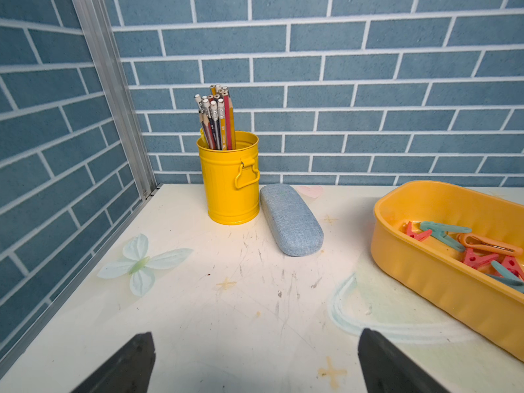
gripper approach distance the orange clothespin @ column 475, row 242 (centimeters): 18.5
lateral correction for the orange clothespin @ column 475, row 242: right
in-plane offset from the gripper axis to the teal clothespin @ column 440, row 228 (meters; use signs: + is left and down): [-0.274, 0.082]
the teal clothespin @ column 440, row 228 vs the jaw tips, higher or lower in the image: higher
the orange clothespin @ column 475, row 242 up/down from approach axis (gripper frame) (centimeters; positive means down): 8.3
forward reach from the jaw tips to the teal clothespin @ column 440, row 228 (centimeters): 21.6
